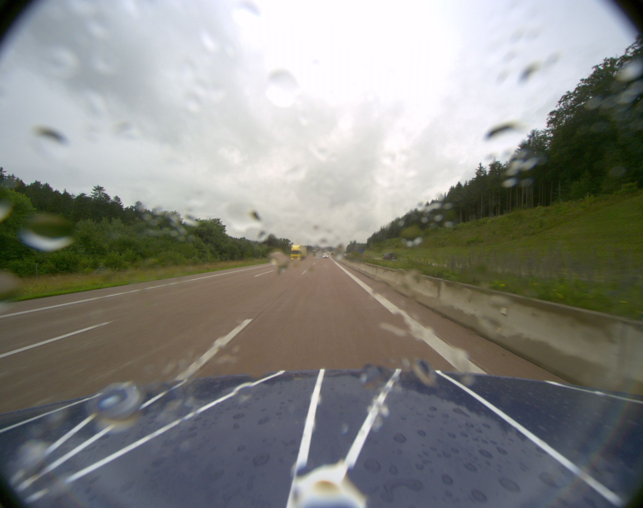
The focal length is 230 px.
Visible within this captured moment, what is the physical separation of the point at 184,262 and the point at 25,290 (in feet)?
93.7

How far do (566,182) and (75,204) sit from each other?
141m

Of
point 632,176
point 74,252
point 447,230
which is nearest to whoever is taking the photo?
point 74,252

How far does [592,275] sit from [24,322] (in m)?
12.6

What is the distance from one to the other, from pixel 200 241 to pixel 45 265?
93.4ft

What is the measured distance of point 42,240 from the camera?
2492 cm

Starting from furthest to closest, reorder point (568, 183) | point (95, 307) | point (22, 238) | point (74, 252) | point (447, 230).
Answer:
1. point (447, 230)
2. point (568, 183)
3. point (74, 252)
4. point (22, 238)
5. point (95, 307)

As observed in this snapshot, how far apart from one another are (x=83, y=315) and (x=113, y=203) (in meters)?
99.5

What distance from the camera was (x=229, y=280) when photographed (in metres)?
15.7

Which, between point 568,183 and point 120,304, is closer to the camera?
point 120,304

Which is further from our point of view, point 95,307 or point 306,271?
point 306,271

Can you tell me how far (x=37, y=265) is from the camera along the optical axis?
20117 mm

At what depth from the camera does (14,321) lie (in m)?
6.43

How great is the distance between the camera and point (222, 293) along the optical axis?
10.2m

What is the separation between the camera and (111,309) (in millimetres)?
7598

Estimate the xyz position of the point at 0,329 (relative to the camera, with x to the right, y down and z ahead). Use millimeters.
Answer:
(-8206, 1864, 5754)

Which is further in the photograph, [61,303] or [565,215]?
[565,215]

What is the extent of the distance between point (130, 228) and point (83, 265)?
4545cm

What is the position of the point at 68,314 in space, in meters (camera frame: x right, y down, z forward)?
(-8.03, 1.83, 7.12)

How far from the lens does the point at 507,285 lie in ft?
17.3

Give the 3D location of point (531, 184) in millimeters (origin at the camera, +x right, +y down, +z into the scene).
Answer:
(60406, -20859, 65444)

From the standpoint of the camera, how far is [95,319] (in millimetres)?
6499

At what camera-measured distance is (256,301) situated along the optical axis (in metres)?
8.37
